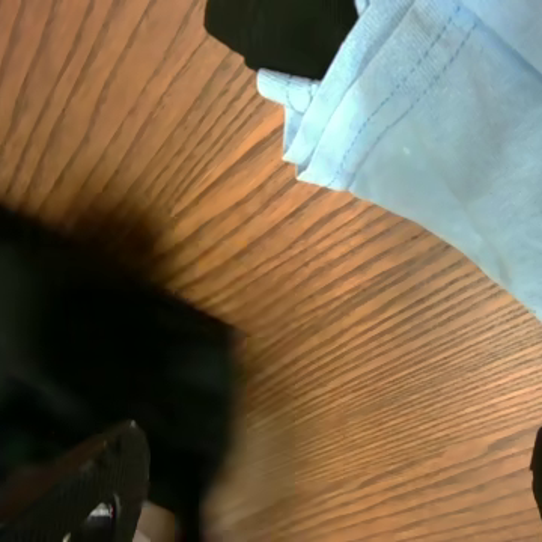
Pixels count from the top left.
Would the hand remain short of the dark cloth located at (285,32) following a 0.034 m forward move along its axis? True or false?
True
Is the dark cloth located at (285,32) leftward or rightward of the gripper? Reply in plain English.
Left, that's it.
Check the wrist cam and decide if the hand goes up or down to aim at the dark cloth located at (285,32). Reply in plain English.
Should be up.
